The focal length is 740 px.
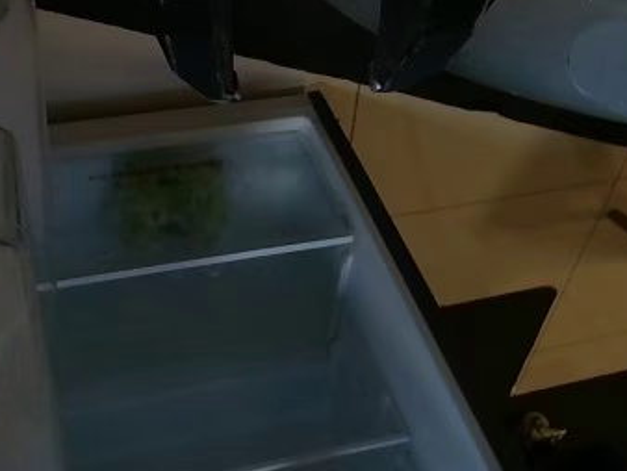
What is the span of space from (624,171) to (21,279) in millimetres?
1386

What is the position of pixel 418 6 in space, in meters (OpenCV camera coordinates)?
(0.013, -0.028, 0.090)

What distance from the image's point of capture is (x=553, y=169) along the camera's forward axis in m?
1.348

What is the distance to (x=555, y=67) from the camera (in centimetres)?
36.2

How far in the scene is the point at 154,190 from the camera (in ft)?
2.992

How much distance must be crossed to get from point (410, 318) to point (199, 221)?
27.9 cm

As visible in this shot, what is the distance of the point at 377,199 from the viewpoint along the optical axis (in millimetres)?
877

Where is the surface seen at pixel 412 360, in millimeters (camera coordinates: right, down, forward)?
(99, 126, 779)

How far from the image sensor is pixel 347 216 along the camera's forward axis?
2.903ft

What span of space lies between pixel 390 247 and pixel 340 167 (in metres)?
0.135

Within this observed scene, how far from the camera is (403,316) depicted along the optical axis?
2.592ft

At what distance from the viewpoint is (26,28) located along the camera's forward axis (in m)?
0.454

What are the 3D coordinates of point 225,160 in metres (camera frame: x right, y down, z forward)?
(-0.118, -0.101, 0.965)

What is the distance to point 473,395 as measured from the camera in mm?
703

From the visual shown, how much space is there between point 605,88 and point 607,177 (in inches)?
44.65

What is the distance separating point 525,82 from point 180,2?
325mm

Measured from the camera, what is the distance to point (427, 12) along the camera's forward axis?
88 millimetres

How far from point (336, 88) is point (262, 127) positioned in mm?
178
